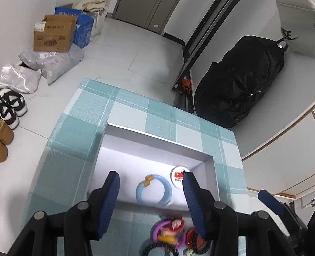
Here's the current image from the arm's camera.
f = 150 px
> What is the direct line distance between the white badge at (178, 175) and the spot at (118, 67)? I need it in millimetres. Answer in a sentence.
As the crow flies, the white badge at (178, 175) to the spot at (118, 67) is 1087 mm.
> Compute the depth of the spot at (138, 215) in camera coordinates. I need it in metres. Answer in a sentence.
From the viewpoint of this photo, the spot at (138, 215) is 0.195 m away.
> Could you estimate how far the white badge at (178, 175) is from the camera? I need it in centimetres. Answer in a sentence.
The white badge at (178, 175) is at a depth of 25.9 cm.
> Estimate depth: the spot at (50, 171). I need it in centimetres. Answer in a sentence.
The estimated depth of the spot at (50, 171) from the camera is 17.3 cm.
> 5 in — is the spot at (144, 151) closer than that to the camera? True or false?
False
